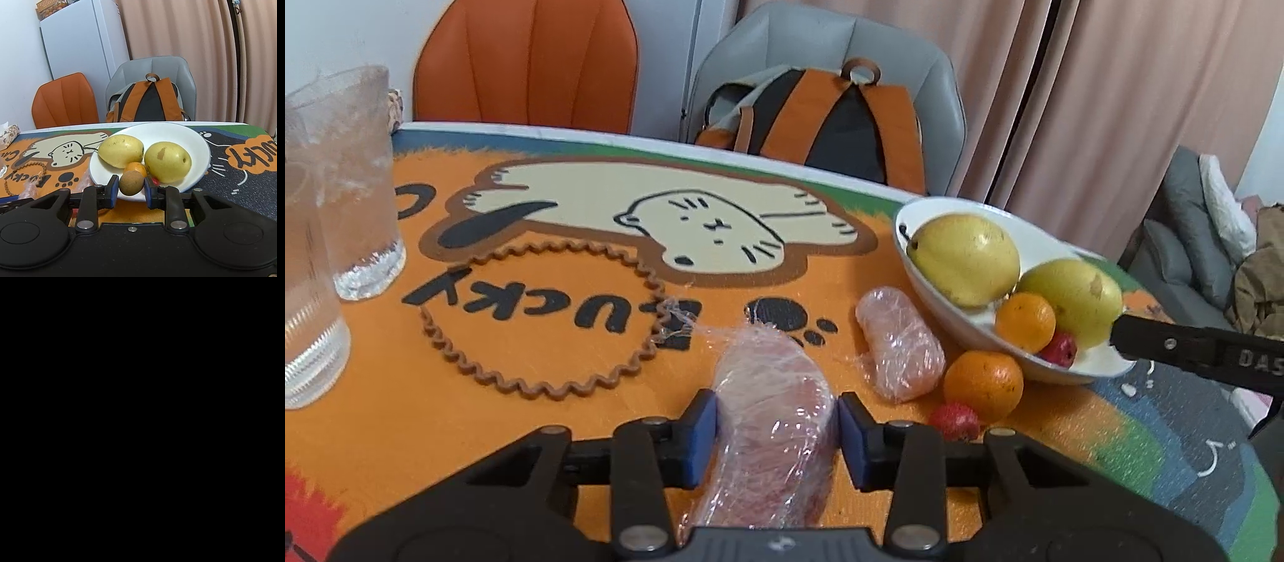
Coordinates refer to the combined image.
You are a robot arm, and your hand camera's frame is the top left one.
### Depth reading at point (65, 59)? I need it in inches. Roughly is fine.
38 inches

### Report the point-to-point distance between the white plate at (196, 138) and the brown kiwi at (130, 183). I need it in inches. Roughly is fine.
8 inches

### Does the brown kiwi at (130, 183) fall at a range of less than 7 inches from the camera?
Yes

### How much distance lies between point (126, 59) and point (65, 59), point to point? I need it in inches. Roughly is fine.
20 inches

